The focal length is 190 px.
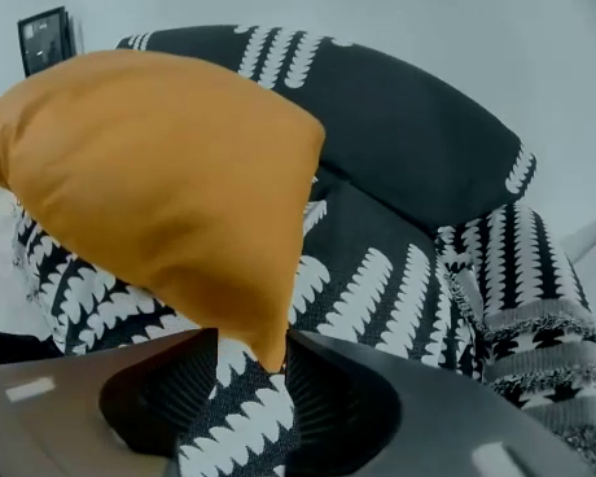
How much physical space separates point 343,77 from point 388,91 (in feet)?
0.304

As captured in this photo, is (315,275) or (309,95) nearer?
(315,275)

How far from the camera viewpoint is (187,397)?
2.43 inches

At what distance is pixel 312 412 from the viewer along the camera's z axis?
71mm

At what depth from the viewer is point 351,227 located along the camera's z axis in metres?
0.331

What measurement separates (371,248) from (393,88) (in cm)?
31.9

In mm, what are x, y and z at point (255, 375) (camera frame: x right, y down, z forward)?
(-35, 130, 159)

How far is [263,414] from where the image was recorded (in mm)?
143

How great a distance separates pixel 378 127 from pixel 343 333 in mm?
386

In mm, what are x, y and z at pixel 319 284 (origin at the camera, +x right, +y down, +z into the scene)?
(26, 54, 234)

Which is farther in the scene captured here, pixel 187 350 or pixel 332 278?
pixel 332 278

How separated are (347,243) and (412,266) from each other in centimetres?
14.0

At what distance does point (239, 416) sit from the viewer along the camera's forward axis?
0.433ft

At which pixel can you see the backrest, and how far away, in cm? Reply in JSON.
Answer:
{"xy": [407, 136], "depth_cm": 36.5}

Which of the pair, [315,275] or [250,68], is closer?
[315,275]

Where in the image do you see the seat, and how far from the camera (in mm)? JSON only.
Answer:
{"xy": [381, 279], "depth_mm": 283}

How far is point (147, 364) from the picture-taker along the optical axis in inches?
1.73

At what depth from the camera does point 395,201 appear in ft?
1.410

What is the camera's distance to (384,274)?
0.293 meters
